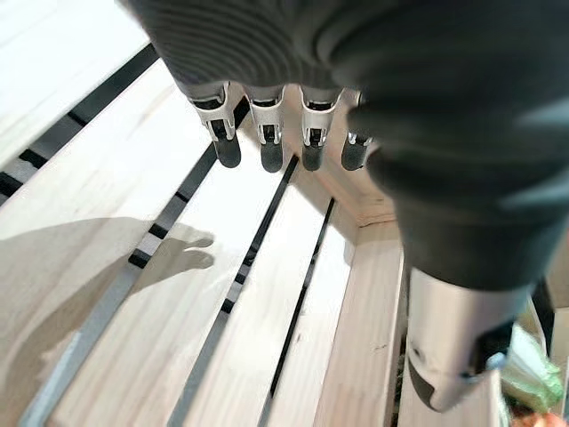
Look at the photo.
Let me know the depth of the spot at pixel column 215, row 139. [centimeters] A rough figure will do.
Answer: 15 cm.
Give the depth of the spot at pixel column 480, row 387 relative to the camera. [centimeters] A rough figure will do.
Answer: 19 cm.
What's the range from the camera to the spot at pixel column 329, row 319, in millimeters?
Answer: 274 mm.
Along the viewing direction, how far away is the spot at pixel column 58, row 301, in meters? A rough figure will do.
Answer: 0.13 m.
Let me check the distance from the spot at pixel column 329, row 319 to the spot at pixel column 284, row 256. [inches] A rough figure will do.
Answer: 3 in.
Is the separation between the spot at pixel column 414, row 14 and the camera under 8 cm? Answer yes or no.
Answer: Yes.
